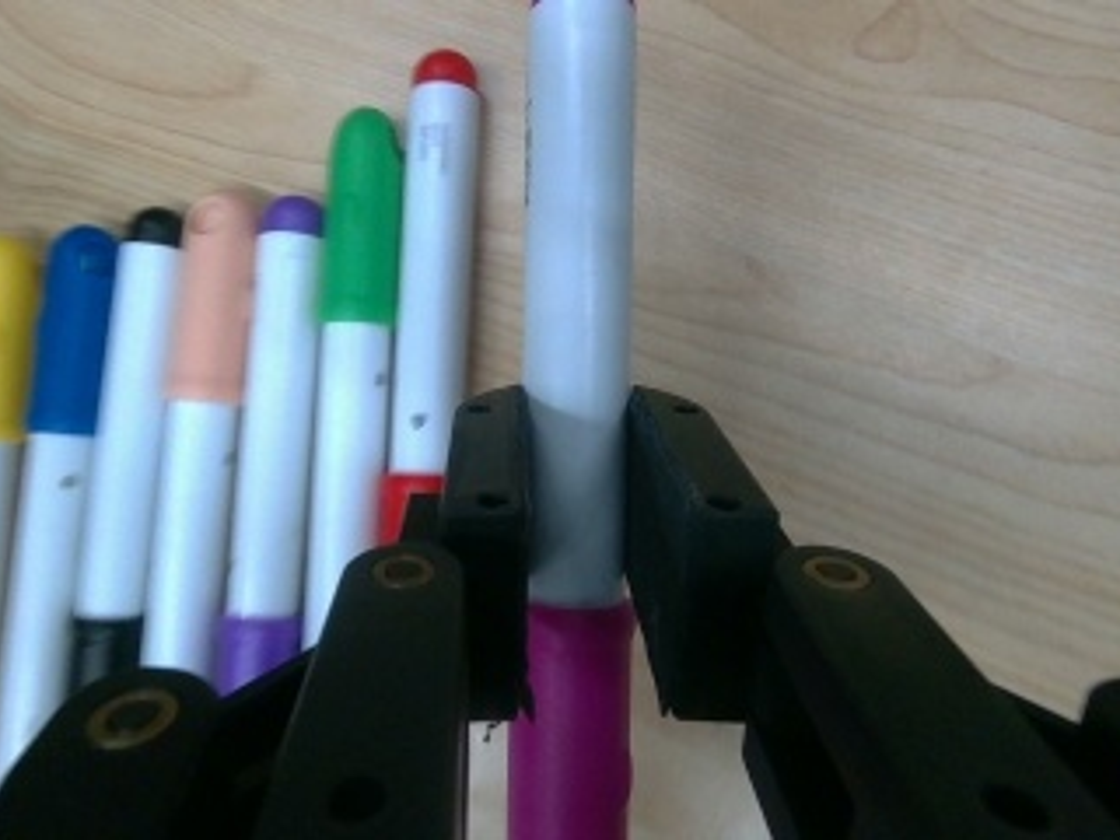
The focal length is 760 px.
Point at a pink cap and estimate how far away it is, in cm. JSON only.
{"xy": [215, 299], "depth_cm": 16.2}
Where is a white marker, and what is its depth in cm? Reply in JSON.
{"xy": [208, 351], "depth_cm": 16.1}
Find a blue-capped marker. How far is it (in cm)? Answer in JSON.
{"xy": [82, 260], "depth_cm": 16.7}
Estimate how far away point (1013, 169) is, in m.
0.153
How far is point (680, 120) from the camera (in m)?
0.164
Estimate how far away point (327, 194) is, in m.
0.161
